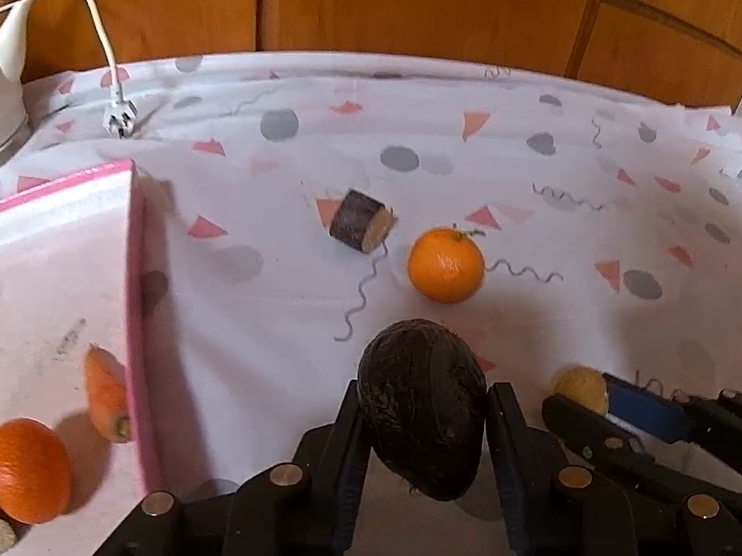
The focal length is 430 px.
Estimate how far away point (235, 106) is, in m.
0.354
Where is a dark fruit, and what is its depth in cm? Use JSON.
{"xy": [422, 383], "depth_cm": 9.8}
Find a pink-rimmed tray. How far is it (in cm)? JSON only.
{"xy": [69, 275], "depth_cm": 18.4}
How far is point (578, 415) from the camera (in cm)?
16.5
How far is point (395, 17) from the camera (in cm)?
42.2
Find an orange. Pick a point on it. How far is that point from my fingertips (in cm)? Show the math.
Where the fingertips would meet: at (426, 390), depth ≈ 13.1 cm
Orange: at (445, 259), depth ≈ 21.7 cm
Forward = object depth - fingertip depth = 21.7 - 13.1 = 8.6 cm
Right of the fingertips ≈ 0.9 cm
Down from the fingertips ≈ -4.4 cm
Distance = sqrt(forward^2 + right^2 + down^2) = sqrt(8.6^2 + 0.9^2 + (-4.4)^2) = 9.7 cm
